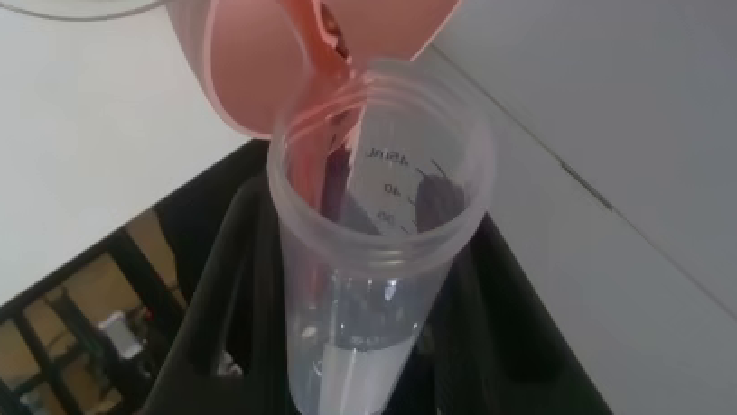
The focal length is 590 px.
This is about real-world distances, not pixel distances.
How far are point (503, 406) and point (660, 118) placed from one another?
0.299m

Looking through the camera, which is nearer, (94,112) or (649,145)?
(94,112)

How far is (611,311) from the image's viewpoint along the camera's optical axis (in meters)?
0.474

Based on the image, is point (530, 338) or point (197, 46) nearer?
point (530, 338)

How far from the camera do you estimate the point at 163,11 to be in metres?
0.255

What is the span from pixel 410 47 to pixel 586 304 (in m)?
0.300

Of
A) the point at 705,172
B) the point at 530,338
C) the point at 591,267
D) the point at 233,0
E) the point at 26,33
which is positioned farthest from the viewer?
the point at 591,267

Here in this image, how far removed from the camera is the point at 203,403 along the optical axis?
73mm

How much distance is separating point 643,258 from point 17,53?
38.3cm

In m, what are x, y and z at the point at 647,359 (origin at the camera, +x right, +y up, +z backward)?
(0.213, -0.118, -0.473)

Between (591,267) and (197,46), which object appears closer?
(197,46)

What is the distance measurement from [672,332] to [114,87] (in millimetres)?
397

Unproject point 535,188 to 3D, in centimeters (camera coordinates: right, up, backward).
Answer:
(12.4, 1.4, -45.6)

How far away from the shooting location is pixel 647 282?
419mm

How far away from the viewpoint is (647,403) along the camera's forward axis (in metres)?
0.511

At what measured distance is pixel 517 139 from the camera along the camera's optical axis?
43.7cm

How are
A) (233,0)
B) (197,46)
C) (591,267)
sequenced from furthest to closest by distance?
(591,267), (233,0), (197,46)

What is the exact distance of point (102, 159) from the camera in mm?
298

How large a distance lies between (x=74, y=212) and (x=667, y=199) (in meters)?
0.342

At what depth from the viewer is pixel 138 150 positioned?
1.031ft

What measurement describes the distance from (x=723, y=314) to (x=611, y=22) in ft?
0.645

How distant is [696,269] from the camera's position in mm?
378

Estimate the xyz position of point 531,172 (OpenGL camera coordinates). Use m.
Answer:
(0.119, 0.026, -0.448)
